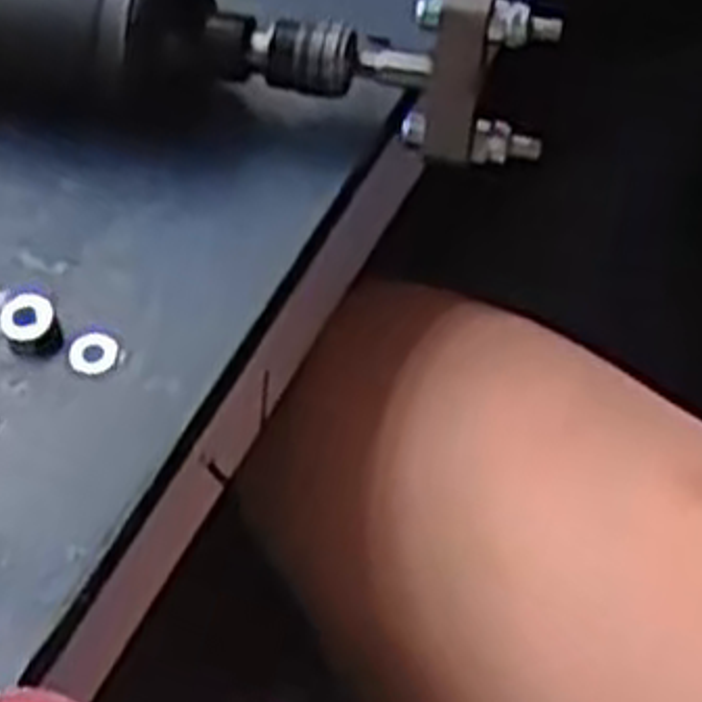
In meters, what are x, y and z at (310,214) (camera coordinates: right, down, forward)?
(-0.011, -0.036, 0.418)

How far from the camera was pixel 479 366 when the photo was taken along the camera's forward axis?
1.471 ft

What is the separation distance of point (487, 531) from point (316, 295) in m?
0.079

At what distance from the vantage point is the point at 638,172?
2.686 ft

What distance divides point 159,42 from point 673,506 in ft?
0.607

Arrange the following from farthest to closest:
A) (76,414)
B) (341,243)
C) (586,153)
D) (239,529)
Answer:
(586,153)
(239,529)
(341,243)
(76,414)

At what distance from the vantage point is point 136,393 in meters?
0.386

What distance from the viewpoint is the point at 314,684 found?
1.750 ft

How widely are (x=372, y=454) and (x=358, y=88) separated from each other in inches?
3.88

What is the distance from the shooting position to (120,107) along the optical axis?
0.436 metres

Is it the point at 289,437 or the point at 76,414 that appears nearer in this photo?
the point at 76,414

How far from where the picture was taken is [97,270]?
41.2 centimetres

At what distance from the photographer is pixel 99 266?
0.413 metres

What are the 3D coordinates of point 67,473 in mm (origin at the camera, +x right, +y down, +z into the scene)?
(-68, 29, 372)

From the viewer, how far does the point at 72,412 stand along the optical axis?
383 millimetres

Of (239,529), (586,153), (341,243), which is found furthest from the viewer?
(586,153)

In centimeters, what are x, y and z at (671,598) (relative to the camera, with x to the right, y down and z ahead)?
(8.2, 6.4, 40.7)

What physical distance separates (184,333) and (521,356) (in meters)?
0.109

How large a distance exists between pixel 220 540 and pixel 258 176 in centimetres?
14.5

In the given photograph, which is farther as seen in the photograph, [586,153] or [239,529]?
[586,153]

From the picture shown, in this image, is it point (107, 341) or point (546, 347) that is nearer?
point (107, 341)

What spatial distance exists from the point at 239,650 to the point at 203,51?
20.7 cm

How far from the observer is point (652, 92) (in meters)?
0.811
